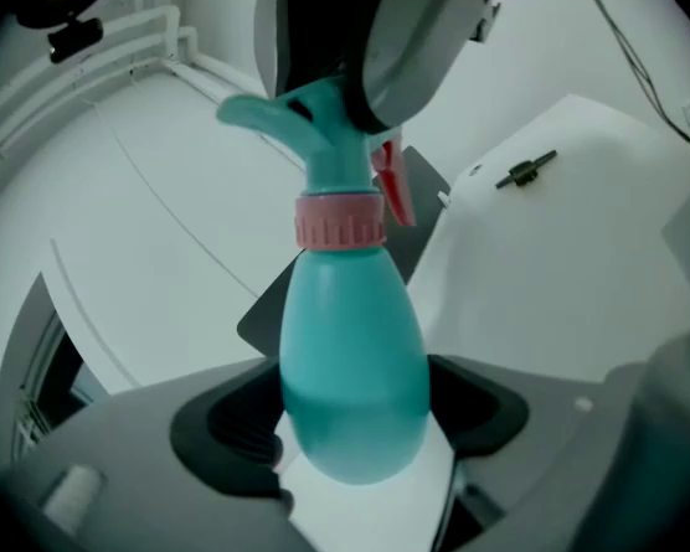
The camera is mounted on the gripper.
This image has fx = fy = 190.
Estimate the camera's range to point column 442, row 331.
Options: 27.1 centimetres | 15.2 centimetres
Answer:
27.1 centimetres
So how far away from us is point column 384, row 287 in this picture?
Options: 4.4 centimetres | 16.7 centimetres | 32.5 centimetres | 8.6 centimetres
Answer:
8.6 centimetres
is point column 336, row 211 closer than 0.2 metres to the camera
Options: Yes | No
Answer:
Yes
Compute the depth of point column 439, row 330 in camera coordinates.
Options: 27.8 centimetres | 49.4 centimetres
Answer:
27.8 centimetres
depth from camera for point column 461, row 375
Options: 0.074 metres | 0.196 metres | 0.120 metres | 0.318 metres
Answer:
0.074 metres
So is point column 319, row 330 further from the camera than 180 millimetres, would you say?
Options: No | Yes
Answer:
No
